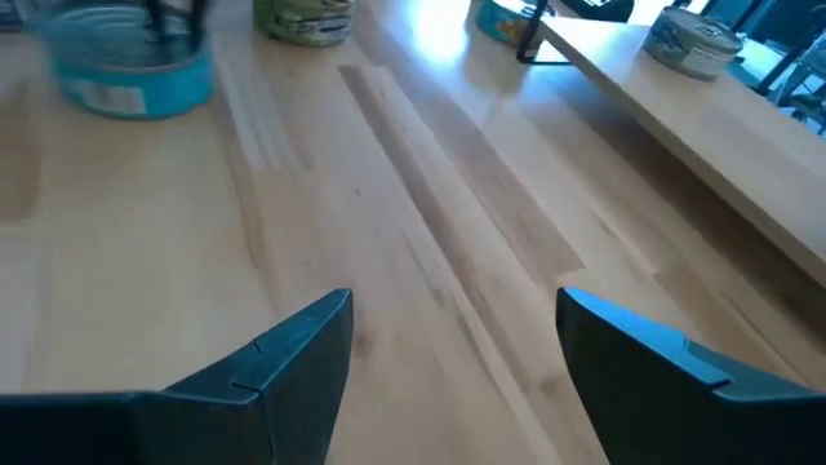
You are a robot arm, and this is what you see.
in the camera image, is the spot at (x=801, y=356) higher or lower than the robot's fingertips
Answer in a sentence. In the camera image, the spot at (x=801, y=356) appears lower than the robot's fingertips.
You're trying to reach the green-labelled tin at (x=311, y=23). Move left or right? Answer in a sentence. For alignment with the green-labelled tin at (x=311, y=23), the direction of travel is left.
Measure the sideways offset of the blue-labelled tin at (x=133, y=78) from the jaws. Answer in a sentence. Compared with the fingertips, the blue-labelled tin at (x=133, y=78) sits off to the side by 16.7 cm to the left.
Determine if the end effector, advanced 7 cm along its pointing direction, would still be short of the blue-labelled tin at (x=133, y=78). Yes.
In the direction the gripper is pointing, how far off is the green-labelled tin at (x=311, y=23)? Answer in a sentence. The gripper's remaining advance to be level with the green-labelled tin at (x=311, y=23) is 27.4 cm.
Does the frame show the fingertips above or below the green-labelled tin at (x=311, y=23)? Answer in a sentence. The fingertips appear below the green-labelled tin at (x=311, y=23) in the frame.
